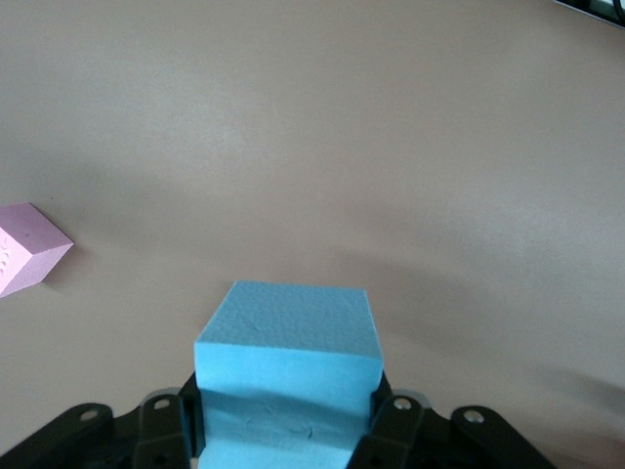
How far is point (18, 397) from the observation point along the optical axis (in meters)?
0.432

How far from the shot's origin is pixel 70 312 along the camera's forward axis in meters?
0.413

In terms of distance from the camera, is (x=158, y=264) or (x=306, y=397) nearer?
(x=306, y=397)

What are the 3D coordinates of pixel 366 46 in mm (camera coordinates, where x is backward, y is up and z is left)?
(-362, 185, -49)

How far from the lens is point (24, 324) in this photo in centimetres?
41.6

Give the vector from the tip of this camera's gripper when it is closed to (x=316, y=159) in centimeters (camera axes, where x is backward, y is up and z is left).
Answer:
(-21.6, 14.1, -1.2)

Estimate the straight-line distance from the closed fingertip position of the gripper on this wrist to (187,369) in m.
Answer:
0.303

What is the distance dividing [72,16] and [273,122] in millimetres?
217

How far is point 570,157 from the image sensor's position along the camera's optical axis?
377 mm

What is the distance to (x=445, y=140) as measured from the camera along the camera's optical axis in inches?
14.79

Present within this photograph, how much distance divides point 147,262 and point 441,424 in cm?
36.2

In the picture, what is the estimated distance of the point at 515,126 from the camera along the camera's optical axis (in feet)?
1.221

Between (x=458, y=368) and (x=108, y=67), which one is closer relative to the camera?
(x=108, y=67)

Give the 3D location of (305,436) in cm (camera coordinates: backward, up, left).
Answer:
(-12.1, -6.4, 0.3)

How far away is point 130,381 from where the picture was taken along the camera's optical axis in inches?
16.78

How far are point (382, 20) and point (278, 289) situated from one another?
1.029 feet

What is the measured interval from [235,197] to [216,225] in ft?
0.117

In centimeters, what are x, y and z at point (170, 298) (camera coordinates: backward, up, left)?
(-40.8, -6.5, 15.7)

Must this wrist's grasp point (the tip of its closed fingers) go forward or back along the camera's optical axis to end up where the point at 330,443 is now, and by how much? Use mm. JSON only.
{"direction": "back", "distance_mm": 42}

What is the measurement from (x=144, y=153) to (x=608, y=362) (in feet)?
1.787

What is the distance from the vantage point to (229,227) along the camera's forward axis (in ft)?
1.291

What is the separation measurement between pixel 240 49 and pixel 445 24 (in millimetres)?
198

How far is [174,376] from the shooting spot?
0.424 m

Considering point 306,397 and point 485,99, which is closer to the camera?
point 306,397

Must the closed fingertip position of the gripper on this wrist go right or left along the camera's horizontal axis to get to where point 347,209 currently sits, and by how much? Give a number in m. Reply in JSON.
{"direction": "right", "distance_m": 0.043}
